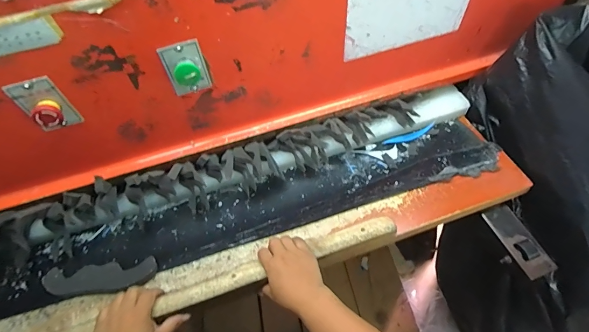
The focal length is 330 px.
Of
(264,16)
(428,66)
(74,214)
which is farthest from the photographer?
(428,66)

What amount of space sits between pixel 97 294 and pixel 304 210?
1.274ft

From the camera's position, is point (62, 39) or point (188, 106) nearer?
point (62, 39)

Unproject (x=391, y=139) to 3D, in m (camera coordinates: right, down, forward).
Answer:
(0.222, -0.061, 0.748)

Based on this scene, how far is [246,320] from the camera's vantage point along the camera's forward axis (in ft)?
4.312

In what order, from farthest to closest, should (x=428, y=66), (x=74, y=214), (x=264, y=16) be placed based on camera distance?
(x=428, y=66) → (x=74, y=214) → (x=264, y=16)

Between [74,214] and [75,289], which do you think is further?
[74,214]

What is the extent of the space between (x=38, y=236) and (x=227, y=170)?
37.5cm

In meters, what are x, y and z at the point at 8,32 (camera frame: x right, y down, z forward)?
(-0.344, -0.161, 0.394)

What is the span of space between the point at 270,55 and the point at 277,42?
26mm

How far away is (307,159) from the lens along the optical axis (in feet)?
2.274

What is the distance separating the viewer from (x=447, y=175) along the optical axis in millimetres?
667

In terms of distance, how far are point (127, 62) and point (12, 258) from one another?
433mm

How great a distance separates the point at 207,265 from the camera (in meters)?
0.587

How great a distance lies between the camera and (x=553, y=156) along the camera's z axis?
62.1cm

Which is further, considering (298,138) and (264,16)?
(298,138)

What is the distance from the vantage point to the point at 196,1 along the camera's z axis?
0.446 meters

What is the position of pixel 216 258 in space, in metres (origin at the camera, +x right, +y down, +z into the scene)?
(-0.142, 0.168, 0.595)

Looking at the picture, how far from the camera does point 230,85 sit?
0.573 m

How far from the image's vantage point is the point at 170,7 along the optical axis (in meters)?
0.439

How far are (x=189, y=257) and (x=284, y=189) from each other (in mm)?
223

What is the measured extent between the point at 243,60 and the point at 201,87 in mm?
84

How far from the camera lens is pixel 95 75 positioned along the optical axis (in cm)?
47.8
